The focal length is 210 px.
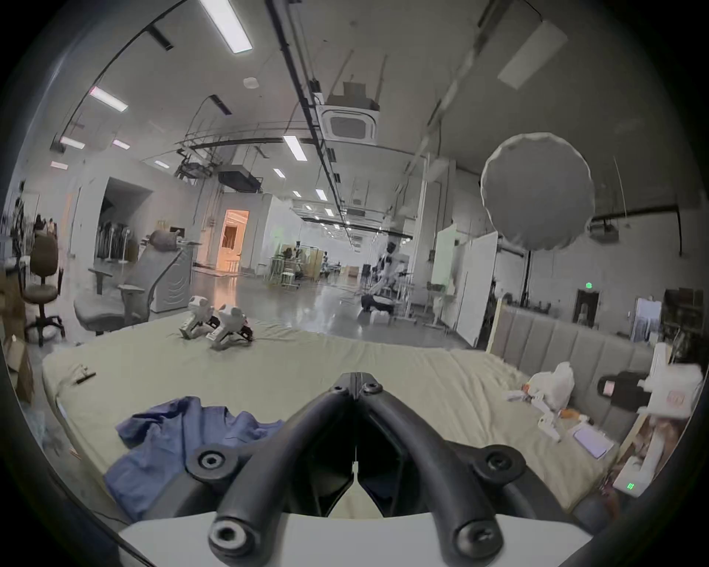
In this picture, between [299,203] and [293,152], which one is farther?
[299,203]

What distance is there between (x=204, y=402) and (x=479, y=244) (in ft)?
12.245

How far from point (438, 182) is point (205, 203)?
7914mm

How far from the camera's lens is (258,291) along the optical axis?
4.500m

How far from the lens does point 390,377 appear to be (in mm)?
784

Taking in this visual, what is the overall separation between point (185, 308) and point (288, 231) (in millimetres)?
5648

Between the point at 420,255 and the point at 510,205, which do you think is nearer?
the point at 510,205

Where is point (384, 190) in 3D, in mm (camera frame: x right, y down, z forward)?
(1171, -3745, 7825)

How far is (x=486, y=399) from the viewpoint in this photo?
62.7 cm

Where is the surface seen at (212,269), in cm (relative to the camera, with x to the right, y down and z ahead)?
(-479.4, -49.2, 601.2)

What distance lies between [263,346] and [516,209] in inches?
65.79

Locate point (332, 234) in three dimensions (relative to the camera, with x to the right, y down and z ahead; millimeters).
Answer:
(-862, -1859, 7717)

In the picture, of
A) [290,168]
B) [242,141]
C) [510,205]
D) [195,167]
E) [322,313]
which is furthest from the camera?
[290,168]

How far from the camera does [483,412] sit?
54.5 centimetres

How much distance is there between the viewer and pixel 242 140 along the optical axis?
4137mm

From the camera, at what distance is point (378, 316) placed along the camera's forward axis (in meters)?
3.643

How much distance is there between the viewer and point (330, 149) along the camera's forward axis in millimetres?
6523

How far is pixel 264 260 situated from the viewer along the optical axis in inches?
264.54

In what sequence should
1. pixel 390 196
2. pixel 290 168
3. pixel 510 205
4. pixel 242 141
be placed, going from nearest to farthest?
pixel 510 205, pixel 242 141, pixel 290 168, pixel 390 196

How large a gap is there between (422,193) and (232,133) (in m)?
6.776

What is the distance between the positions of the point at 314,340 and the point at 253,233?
6733 millimetres

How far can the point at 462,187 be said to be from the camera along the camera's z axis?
239.19 inches

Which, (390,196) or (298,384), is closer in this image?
(298,384)
